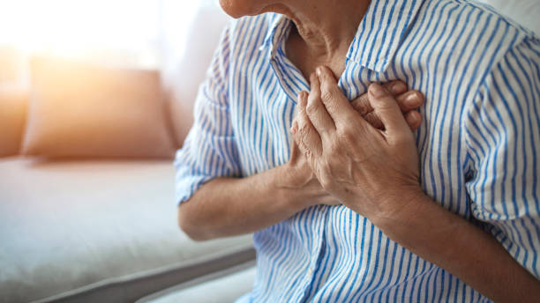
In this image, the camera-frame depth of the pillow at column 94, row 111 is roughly 153 cm.
